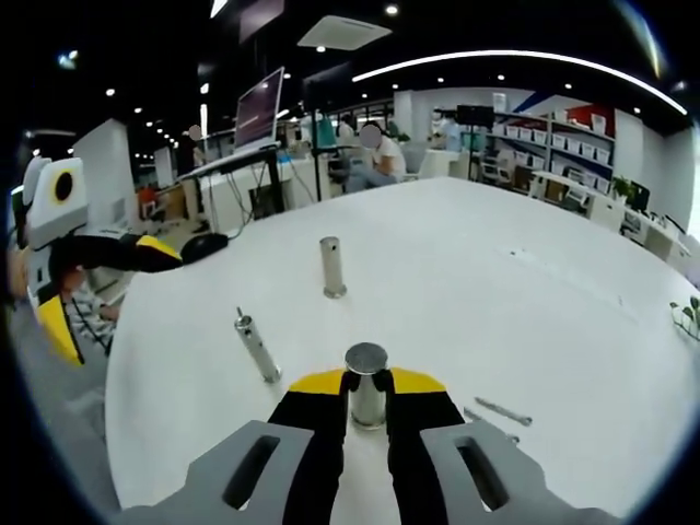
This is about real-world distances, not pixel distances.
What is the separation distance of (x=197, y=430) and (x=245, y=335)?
99 millimetres

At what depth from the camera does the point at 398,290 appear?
26.0 centimetres

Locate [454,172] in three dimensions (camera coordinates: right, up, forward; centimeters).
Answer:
(150.8, 153.7, 330.8)

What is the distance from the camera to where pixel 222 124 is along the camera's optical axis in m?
3.74

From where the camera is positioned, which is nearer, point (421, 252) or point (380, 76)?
point (421, 252)

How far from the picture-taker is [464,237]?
0.38m

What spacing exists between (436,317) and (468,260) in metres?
0.14

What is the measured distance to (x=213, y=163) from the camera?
16.95 inches

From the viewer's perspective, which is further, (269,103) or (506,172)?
(506,172)

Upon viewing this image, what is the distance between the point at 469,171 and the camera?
10.534ft

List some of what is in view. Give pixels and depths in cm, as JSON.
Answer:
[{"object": "upright metal pin", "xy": [366, 399], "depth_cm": 11.1}]

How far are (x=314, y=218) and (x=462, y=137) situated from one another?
165.06 inches

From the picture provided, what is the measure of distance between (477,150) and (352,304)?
4.04 meters

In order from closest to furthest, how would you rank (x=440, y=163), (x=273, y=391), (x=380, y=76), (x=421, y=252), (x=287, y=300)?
(x=273, y=391) → (x=287, y=300) → (x=421, y=252) → (x=440, y=163) → (x=380, y=76)

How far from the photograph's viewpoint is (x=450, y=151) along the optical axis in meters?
3.28

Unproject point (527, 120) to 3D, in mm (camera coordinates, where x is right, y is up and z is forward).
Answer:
(3479, 3061, 3148)

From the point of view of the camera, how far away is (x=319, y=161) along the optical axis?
198.6 centimetres

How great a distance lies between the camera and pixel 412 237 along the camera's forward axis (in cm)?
38.0
